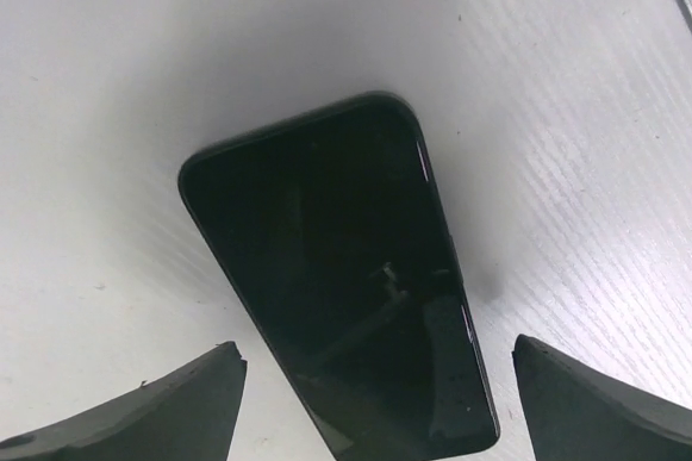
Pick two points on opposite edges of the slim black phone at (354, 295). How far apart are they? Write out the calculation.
Actual size ≈ 7.0 cm
Endpoints: (258, 327), (457, 261)
Size in pixels = sqrt((457 - 258)^2 + (327 - 261)^2) = 210 px
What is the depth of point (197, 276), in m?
0.16
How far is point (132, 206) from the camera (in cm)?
14.3
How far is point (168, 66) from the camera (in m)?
0.12
